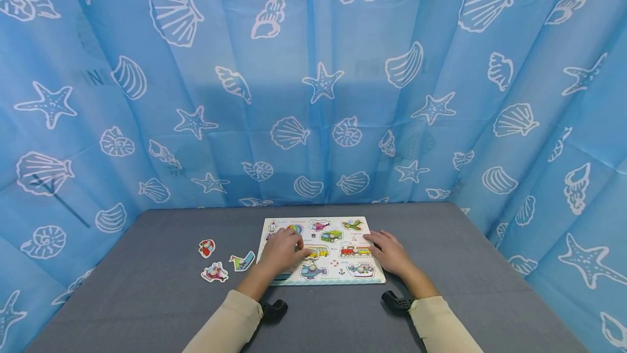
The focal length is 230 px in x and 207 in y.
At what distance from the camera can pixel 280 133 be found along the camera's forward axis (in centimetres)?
58.6

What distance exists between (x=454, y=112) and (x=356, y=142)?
0.252 metres

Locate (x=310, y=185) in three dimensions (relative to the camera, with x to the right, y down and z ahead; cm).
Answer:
(0.4, 3.2, 68.6)

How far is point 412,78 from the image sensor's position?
20.06 inches

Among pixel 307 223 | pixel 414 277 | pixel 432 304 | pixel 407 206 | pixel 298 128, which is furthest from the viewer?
pixel 407 206

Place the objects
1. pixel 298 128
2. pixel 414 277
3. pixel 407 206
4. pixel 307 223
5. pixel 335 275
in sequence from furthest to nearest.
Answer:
pixel 407 206
pixel 307 223
pixel 298 128
pixel 335 275
pixel 414 277

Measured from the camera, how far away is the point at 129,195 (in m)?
0.684

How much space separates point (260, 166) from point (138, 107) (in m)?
0.332

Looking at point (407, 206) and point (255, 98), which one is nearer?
point (255, 98)

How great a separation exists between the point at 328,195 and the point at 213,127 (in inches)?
15.40

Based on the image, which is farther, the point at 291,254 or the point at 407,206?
the point at 407,206

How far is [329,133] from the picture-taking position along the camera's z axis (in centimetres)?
59.6

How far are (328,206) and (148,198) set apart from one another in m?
0.568

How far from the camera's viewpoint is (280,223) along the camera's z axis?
67.9 cm

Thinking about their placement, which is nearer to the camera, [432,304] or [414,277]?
[432,304]

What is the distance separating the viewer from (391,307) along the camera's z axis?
0.459m

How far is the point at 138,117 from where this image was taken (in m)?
0.581

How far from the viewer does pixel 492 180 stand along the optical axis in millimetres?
687

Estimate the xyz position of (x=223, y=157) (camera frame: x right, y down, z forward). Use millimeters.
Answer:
(-236, -56, 639)

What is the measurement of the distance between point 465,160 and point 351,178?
0.333 metres

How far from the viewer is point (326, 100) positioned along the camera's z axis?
52.8cm

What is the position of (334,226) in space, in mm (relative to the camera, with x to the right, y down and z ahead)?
(72, 162, 670)

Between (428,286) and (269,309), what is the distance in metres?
0.312
